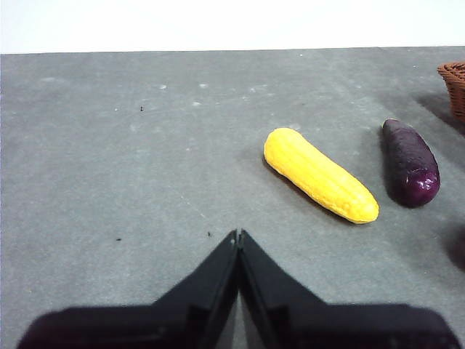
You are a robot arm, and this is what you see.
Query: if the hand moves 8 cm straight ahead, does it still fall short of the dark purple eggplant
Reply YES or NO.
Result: YES
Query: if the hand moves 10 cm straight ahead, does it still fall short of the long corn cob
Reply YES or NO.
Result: YES
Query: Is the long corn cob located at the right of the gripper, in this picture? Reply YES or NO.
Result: YES
